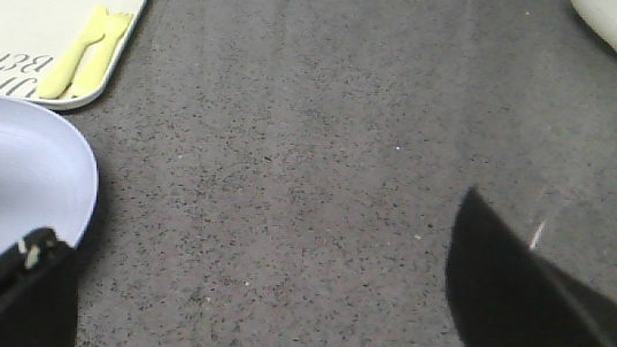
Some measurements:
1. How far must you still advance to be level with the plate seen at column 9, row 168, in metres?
0.269 m forward.
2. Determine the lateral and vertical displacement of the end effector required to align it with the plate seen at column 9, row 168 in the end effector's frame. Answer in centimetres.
Go 17.5 cm left and 11.3 cm down.
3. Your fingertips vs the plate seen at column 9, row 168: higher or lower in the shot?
The fingertips are lower in the shot.
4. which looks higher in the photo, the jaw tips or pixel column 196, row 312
In the photo, the jaw tips appear higher than pixel column 196, row 312.
